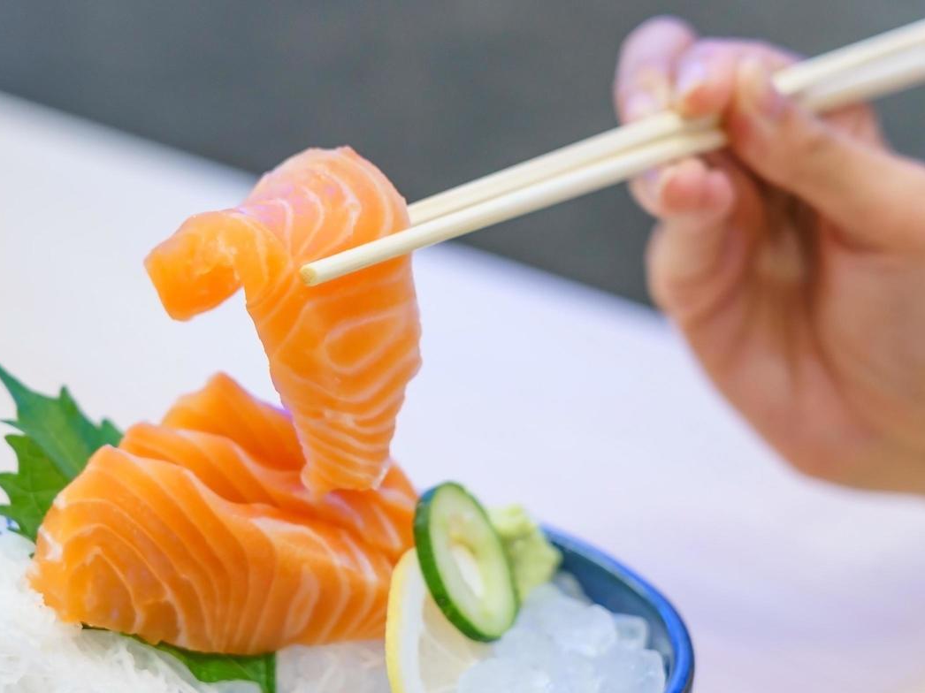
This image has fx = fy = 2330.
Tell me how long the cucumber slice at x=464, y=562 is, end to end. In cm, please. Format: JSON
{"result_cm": 3.1}
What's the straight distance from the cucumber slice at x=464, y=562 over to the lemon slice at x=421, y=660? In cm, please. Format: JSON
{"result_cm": 3.0}
